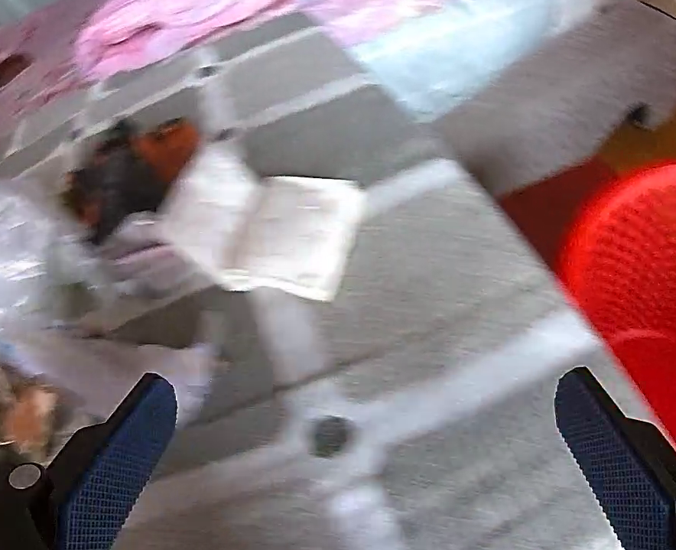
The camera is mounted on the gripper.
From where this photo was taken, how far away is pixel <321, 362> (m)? 0.181 m
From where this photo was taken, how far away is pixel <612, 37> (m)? 0.724 m
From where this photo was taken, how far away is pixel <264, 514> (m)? 0.152 m
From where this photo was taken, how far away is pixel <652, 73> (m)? 0.756 m
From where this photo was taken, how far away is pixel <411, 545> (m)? 0.134 m
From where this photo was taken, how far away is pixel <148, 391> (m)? 0.099 m
